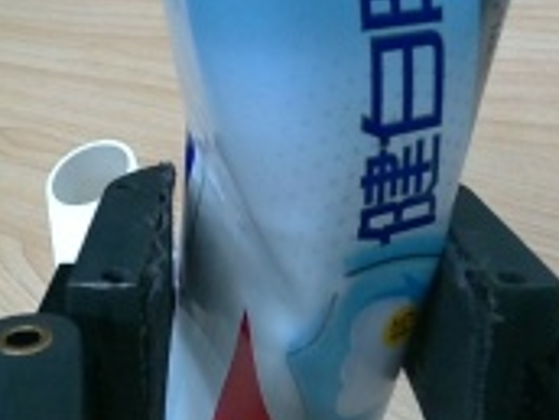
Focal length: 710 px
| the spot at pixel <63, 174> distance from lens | 166 mm |
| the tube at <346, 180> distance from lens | 73 mm |
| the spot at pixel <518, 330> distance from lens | 75 mm |
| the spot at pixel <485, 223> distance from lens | 86 mm |
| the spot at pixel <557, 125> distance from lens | 269 mm |
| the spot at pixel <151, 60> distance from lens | 355 mm |
